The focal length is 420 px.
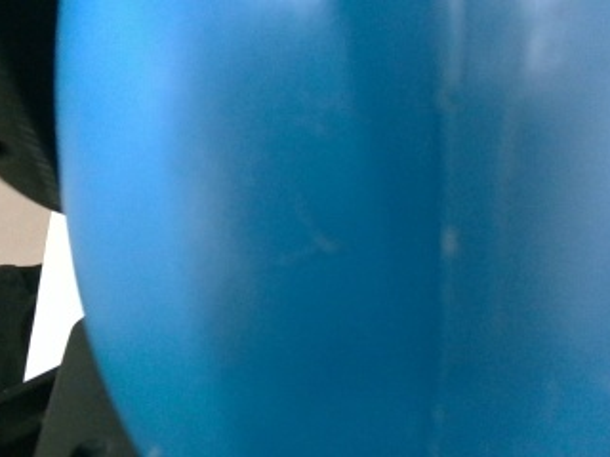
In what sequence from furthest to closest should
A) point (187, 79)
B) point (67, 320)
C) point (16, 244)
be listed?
point (16, 244) > point (67, 320) > point (187, 79)

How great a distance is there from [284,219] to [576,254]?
3.4 cm

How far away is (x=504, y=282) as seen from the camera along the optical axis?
0.164ft

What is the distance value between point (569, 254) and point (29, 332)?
1.270ft

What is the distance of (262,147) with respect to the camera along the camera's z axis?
0.04 m

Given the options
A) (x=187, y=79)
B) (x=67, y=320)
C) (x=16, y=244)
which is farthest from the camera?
(x=16, y=244)

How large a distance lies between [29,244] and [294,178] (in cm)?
99.2

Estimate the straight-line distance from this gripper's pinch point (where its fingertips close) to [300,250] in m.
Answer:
0.07

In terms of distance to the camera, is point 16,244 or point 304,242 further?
point 16,244

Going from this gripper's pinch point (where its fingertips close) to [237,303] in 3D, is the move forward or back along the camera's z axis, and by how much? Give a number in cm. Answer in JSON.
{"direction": "back", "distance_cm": 6.5}

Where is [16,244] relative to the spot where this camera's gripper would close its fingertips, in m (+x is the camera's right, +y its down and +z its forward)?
(-0.623, 0.027, 0.726)

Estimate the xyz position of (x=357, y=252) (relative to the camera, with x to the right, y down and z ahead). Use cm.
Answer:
(0.6, 0.3, 4.7)

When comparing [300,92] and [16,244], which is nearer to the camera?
[300,92]

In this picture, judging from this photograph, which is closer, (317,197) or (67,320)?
(317,197)

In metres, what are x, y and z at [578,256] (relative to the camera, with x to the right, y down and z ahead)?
(0.031, 0.003, 0.050)

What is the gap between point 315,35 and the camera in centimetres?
4.2

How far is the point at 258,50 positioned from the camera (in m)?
0.04

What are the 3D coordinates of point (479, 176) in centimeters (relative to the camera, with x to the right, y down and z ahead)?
(1.9, -0.6, 4.7)

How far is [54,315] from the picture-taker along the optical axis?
8.99 inches

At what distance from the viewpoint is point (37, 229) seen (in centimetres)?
86.0

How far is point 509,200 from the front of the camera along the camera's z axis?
0.05 metres

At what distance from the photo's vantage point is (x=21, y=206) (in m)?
0.89

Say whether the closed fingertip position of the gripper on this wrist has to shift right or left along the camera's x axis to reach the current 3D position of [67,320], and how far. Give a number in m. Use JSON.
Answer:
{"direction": "left", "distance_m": 0.136}

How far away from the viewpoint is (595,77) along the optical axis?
0.04 m
